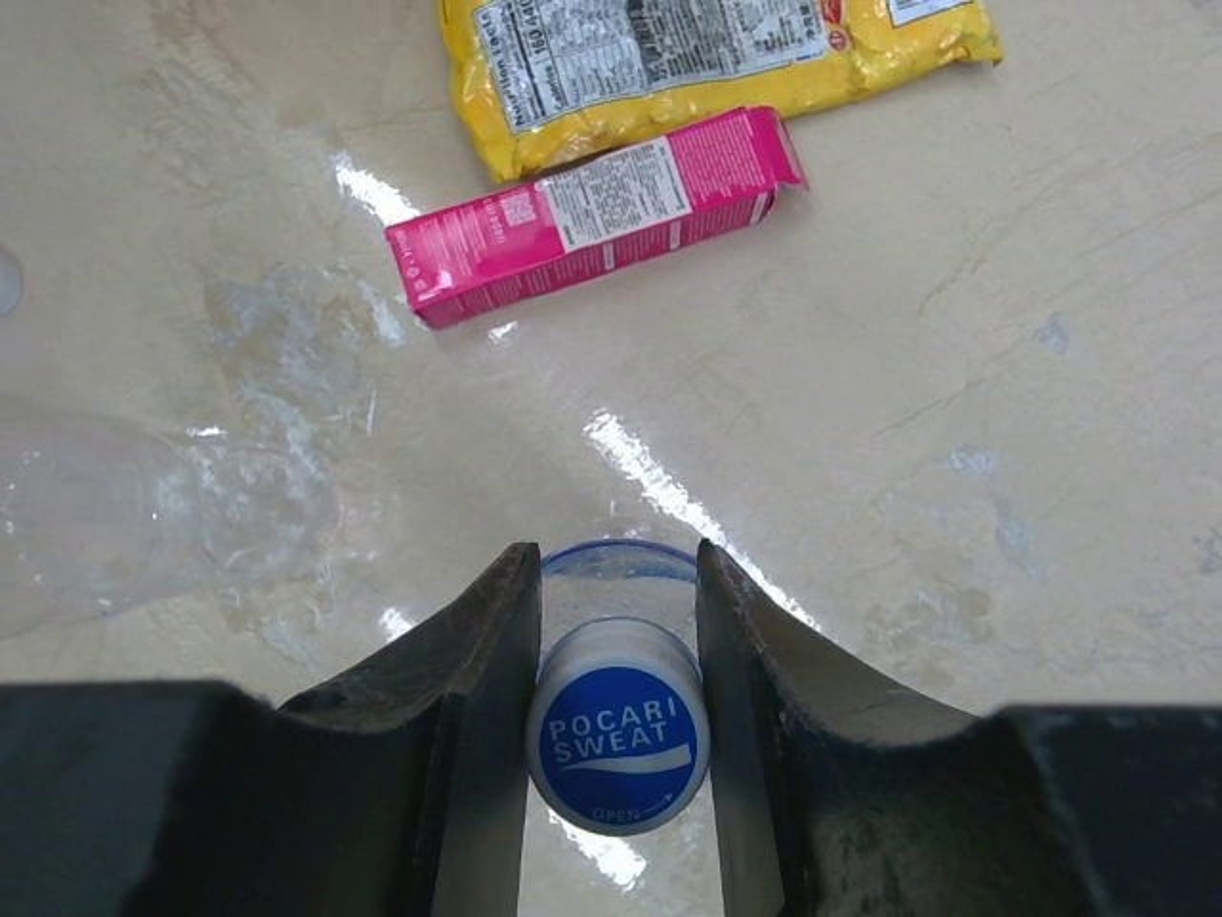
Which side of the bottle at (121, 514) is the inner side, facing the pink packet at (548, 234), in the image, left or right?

right

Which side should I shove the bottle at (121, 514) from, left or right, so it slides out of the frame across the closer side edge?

right

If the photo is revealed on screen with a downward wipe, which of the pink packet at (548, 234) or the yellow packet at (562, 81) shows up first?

the yellow packet

